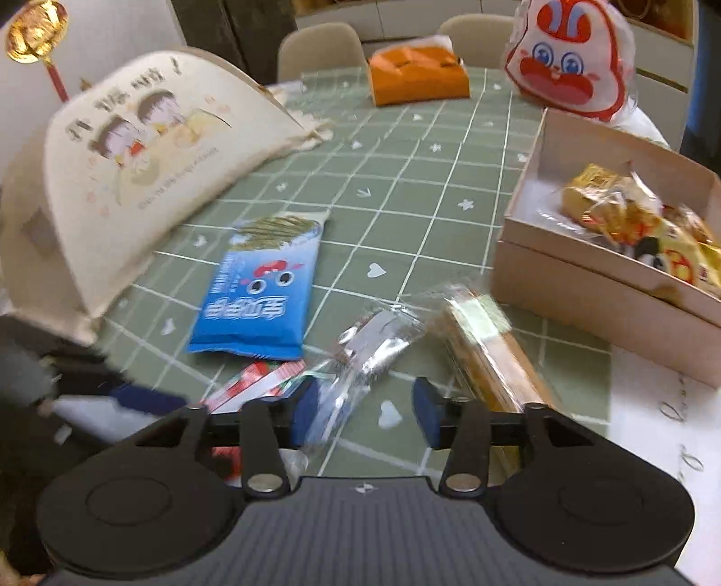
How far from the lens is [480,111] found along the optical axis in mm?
404

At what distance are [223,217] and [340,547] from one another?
36.2cm

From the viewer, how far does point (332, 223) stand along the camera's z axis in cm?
29.3

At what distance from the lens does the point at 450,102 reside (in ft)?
1.426

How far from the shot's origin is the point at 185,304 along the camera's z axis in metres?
0.266

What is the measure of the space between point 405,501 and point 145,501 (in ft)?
0.152

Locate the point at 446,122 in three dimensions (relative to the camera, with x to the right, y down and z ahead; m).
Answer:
(0.108, -0.240, 0.389)

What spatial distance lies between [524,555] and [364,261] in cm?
23.2

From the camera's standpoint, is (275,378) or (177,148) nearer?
(275,378)

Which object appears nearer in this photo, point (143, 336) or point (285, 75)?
point (143, 336)

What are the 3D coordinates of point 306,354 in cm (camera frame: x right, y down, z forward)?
(-3.8, 3.2, 21.3)

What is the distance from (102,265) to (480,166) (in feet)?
1.371

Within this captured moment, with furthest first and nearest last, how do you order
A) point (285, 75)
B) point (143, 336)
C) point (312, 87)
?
point (285, 75)
point (312, 87)
point (143, 336)

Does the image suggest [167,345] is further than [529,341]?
Yes

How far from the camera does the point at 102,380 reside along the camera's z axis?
0.140 m

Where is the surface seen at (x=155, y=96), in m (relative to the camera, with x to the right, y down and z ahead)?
(-0.261, -0.259, 0.298)

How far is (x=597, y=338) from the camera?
17.7 centimetres

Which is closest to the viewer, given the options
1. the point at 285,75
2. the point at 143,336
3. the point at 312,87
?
the point at 143,336

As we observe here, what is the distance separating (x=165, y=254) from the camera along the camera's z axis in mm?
322

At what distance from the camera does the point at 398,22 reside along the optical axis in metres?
0.980

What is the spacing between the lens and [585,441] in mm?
63

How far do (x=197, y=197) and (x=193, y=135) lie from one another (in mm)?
81

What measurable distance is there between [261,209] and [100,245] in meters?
0.191
